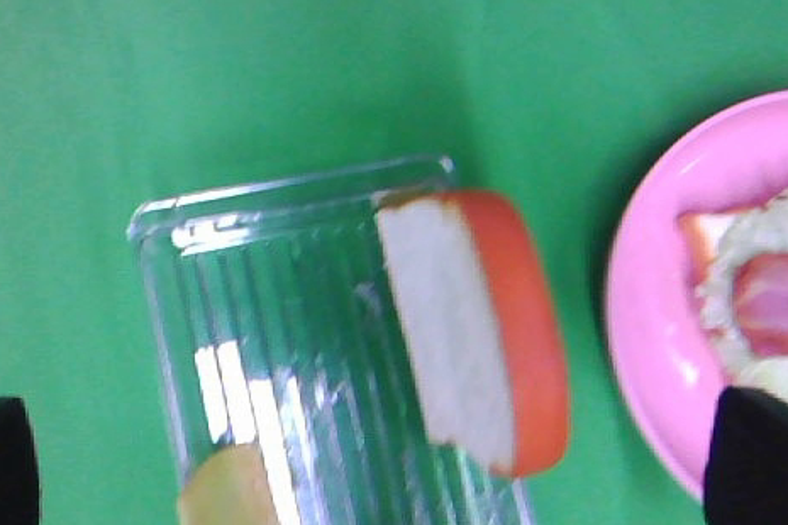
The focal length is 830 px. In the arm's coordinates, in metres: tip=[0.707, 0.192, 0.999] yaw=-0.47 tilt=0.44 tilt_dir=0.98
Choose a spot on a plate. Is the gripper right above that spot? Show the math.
Plate: pixel (783, 139)
Where the gripper would land: (327, 340)
Gap right in the picture ≈ 0.210 m
Gap up in the picture ≈ 0.095 m
Picture right, in the arm's axes = (cos(yaw), sin(yaw)) = (cos(-0.47), sin(-0.47)) = (0.892, -0.453)
Picture up, in the arm's axes = (-sin(yaw), cos(yaw)) = (0.453, 0.892)
Move = gap right × picture right + gap up × picture up = 0.210 × (0.892, -0.453) + 0.095 × (0.453, 0.892) = (0.230, -0.010) m
New position = tip + move = (0.707, 0.192) + (0.230, -0.010) = (0.937, 0.182) m
Distance to move = √(0.230² + (-0.010)²) = 0.230 m
Lined up (within 0.02 m)? 0.230 ≥ 0.02, so no
